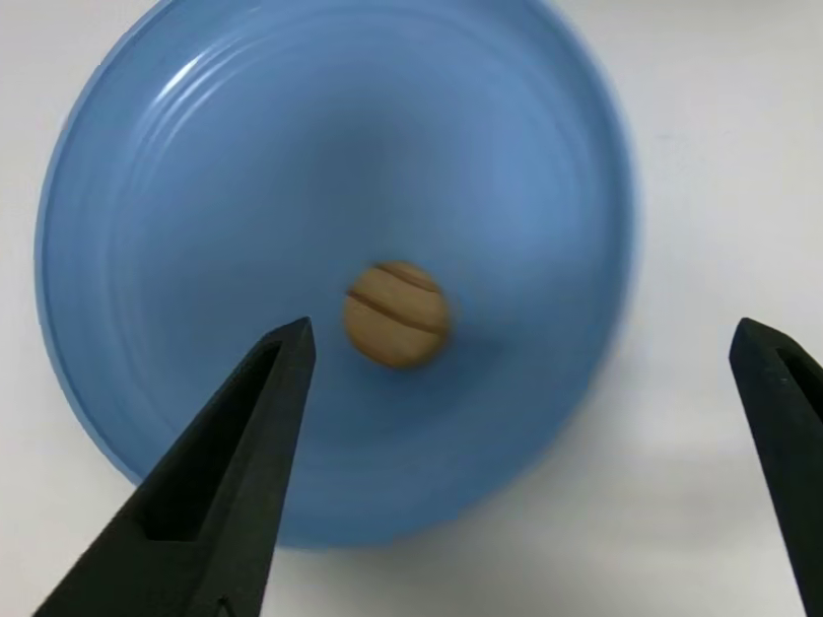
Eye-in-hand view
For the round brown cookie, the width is 3.5 centimetres.
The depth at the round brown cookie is 20.7 centimetres.
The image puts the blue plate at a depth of 24.8 centimetres.
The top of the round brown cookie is 2.6 centimetres above the work surface.
